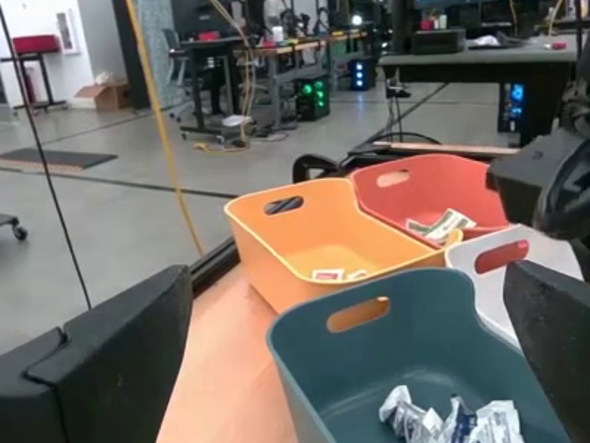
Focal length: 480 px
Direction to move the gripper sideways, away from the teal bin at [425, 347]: left.
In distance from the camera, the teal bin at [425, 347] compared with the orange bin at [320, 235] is closer.
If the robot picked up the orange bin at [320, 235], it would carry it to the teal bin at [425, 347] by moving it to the right in the frame.
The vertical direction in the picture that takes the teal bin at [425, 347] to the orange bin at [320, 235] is up.
